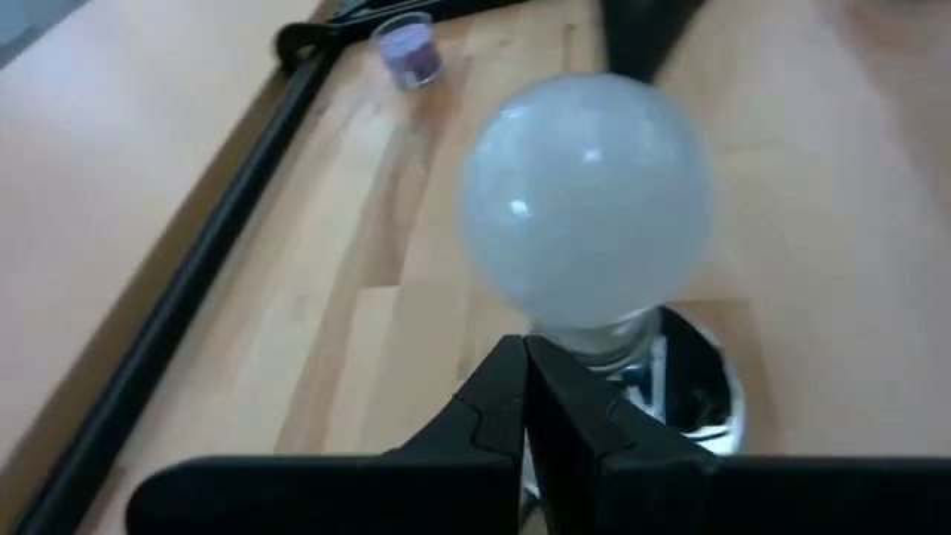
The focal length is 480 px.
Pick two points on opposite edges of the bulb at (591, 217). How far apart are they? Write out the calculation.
Real span: about 6.3 cm
Edges: (538, 84), (631, 315)
Apparent span = sqrt((631 - 538)^2 + (315 - 84)^2) = 249 px
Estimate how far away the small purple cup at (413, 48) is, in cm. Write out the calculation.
Real span: about 4.5 cm
Edges: (385, 63), (432, 39)
Apparent span = sqrt((432 - 385)^2 + (63 - 39)^2) = 53 px
Depth = focal length * real span / apparent span = 480 * 4.5 / 53 = 40.8 cm
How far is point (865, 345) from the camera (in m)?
0.194
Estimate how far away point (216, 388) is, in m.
0.277
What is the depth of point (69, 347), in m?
0.329
